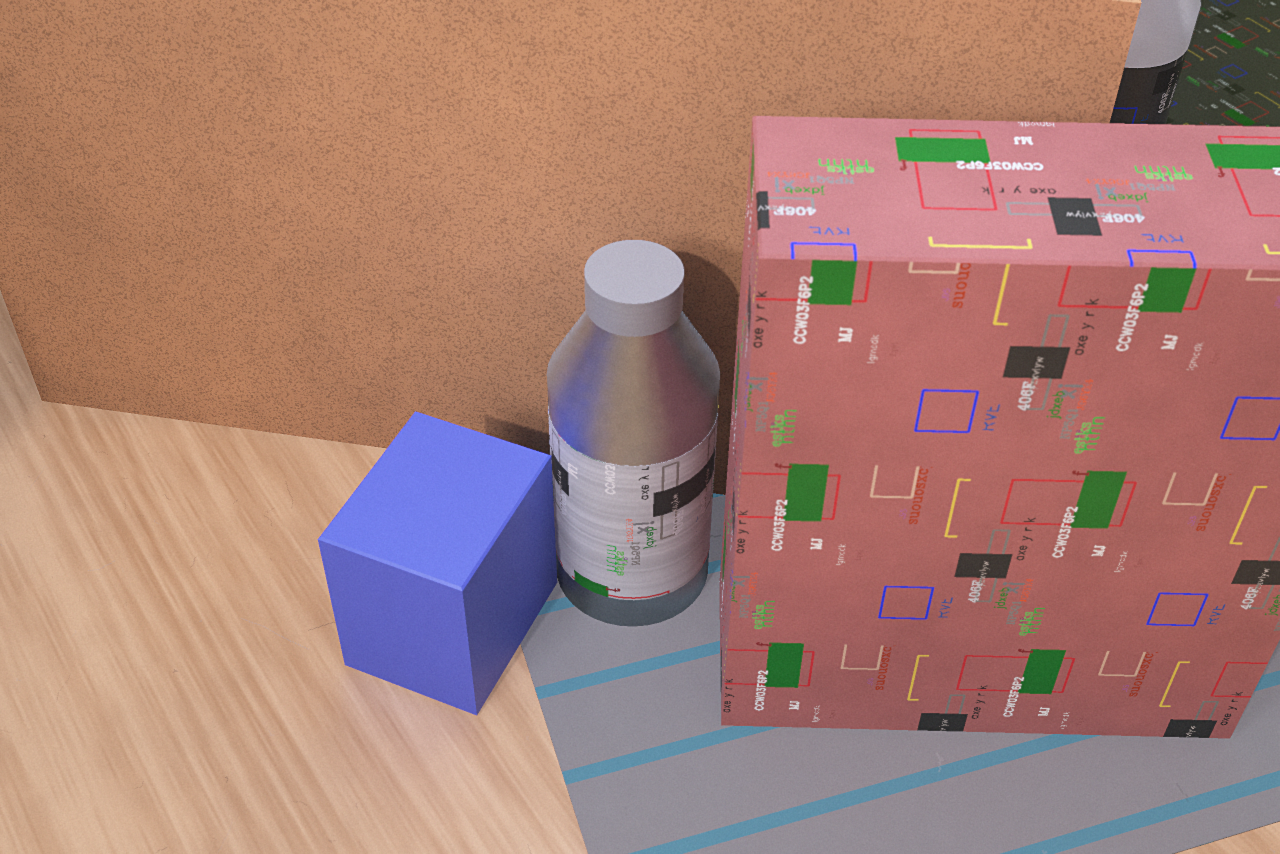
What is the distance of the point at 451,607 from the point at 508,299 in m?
0.12

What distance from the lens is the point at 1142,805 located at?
49.6cm

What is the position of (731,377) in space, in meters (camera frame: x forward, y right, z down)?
(0.545, 0.032, -0.017)

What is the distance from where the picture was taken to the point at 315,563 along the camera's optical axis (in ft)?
1.85

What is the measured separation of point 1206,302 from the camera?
379 millimetres

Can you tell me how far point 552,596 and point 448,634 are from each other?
70mm

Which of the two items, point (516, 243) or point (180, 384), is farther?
point (180, 384)

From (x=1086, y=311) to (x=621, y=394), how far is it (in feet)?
0.48

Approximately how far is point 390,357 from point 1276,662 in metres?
0.33

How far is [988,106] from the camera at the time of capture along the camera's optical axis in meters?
0.45

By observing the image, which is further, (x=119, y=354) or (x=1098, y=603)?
(x=119, y=354)

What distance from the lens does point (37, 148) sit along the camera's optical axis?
0.53 meters

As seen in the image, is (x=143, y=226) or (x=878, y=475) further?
(x=143, y=226)

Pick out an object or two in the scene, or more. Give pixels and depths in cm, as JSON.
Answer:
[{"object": "bottle", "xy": [633, 441], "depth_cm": 47.8}]

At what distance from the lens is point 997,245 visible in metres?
0.38

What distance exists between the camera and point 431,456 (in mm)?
508

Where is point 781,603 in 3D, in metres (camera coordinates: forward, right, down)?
(0.468, 0.043, 0.053)

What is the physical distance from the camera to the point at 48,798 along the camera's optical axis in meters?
0.49
